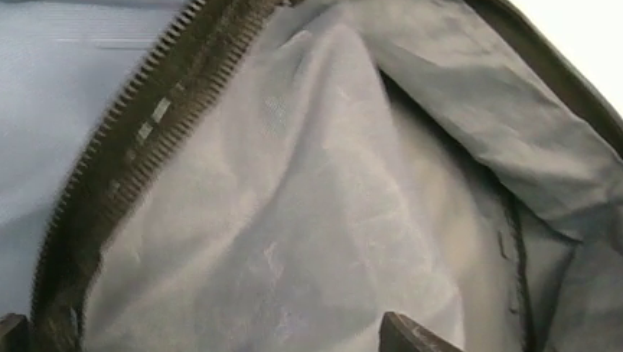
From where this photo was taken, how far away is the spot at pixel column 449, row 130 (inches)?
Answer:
around 13.1 in
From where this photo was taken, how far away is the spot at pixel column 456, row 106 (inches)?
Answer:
around 12.8 in
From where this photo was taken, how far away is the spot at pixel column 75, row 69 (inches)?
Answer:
around 7.5 in
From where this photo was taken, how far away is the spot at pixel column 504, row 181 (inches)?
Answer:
around 14.0 in
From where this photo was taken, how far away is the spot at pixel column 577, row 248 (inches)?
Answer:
around 14.5 in
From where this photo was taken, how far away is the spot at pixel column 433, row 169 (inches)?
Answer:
around 13.7 in
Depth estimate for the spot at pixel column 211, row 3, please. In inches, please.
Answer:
around 4.3 in
